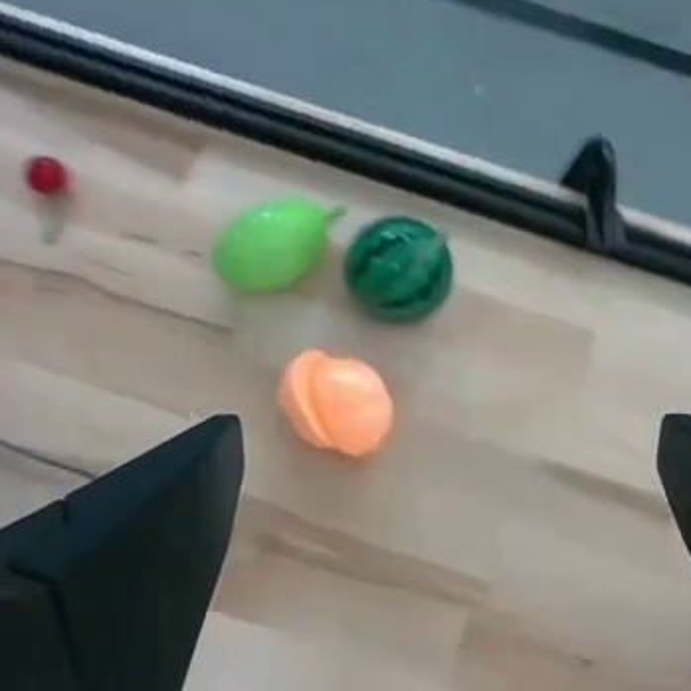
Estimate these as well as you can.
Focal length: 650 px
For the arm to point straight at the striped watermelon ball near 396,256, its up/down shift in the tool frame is 2.8 cm down.
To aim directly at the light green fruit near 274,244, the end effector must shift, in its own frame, down.
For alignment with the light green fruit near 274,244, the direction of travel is left.
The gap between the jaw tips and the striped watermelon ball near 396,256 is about 24.6 cm.
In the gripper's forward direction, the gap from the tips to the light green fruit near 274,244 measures 25.6 cm.
